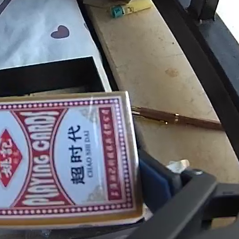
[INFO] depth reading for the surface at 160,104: 453 millimetres
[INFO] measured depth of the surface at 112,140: 129 millimetres
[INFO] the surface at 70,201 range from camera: 117 millimetres
